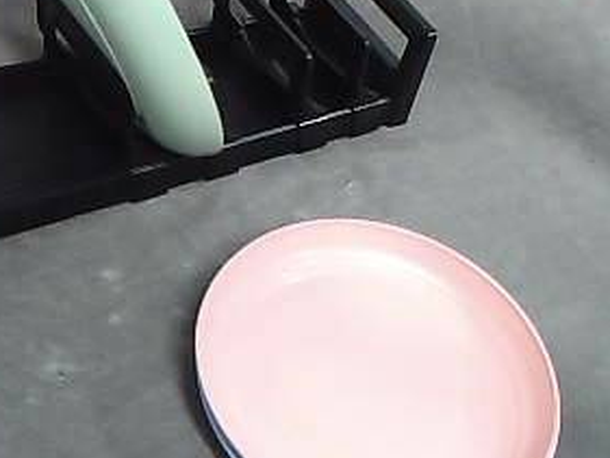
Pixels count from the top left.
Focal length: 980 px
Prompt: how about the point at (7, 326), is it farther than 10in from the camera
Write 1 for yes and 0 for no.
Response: 1

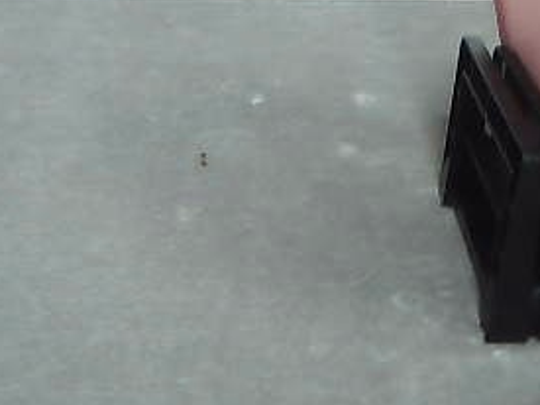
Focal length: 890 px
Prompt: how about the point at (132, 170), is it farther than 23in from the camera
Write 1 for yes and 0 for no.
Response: 0

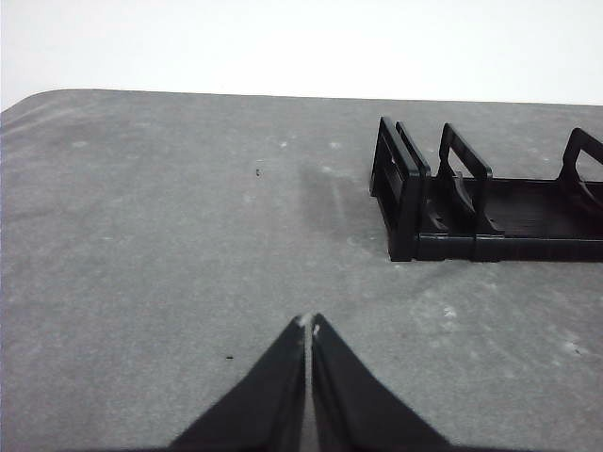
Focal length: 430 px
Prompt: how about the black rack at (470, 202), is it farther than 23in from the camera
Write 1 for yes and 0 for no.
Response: 0

